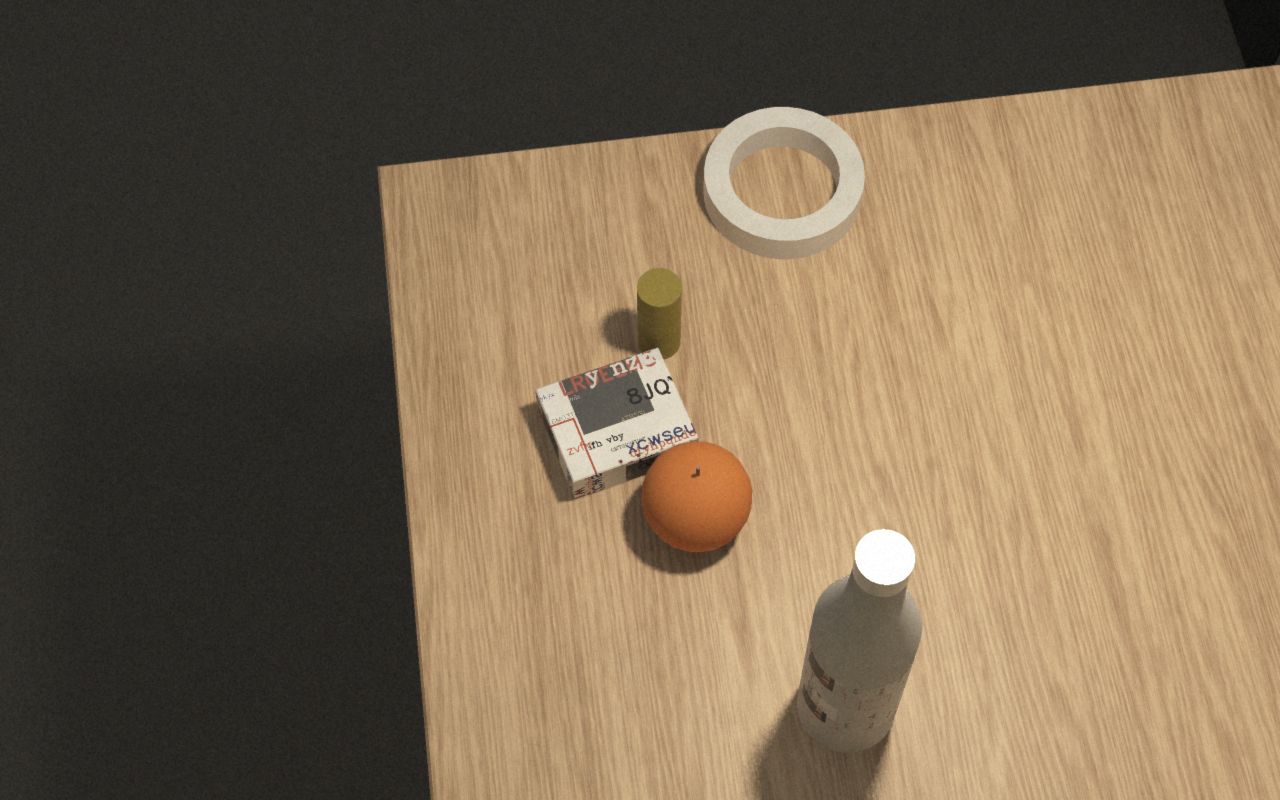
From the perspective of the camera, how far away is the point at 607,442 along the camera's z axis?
4.131ft

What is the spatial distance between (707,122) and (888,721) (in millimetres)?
1358

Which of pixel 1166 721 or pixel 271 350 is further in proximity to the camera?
pixel 271 350

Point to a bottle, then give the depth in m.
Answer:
(861, 647), 1.056 m

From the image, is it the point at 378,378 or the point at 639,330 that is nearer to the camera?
the point at 639,330

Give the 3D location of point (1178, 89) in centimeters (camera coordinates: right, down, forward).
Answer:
(38.5, -22.2, 141.6)

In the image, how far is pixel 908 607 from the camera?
1.06 m

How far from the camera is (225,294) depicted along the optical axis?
2.31m

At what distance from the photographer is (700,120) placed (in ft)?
7.94

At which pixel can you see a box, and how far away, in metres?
[613, 421], 1.266 metres

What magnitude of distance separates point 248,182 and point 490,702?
1.31 metres

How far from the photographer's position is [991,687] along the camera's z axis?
1211mm

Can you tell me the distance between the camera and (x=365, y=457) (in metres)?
2.21

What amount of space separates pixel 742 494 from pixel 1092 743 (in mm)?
258

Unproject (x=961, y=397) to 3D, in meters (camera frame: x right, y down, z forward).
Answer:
(0.212, -0.002, 1.303)

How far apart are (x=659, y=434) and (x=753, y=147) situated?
9.63 inches

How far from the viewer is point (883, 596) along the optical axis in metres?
1.01

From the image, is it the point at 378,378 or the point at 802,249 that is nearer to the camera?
the point at 802,249

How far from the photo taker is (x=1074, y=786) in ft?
3.88
